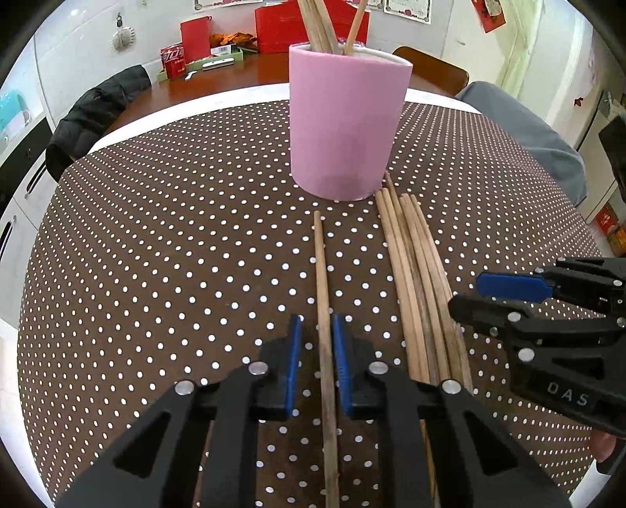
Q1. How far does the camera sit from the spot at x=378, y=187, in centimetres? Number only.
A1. 18.1

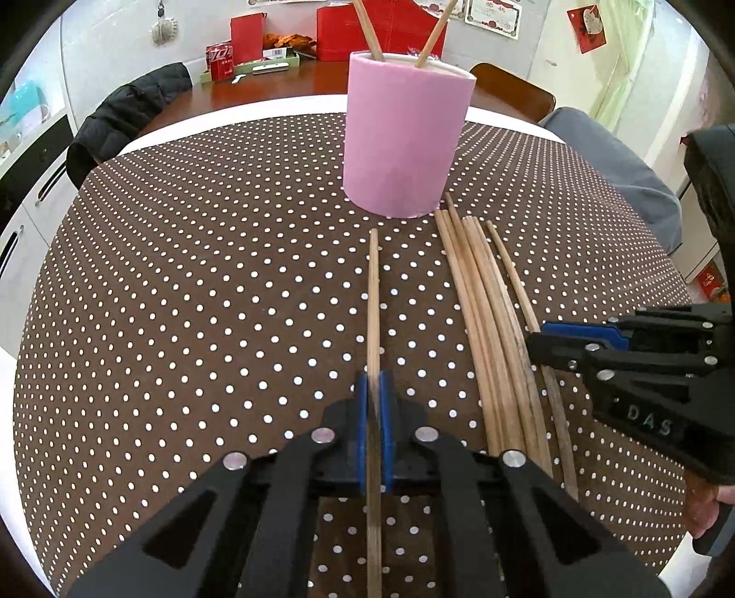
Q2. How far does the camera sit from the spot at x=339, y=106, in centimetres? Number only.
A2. 31.3

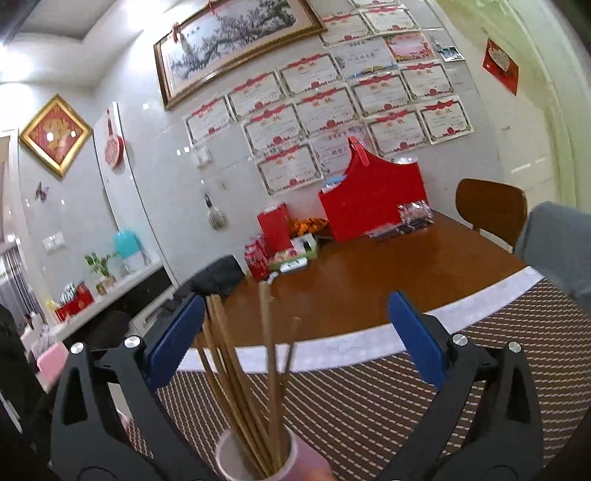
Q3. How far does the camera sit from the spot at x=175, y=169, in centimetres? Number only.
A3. 110.6

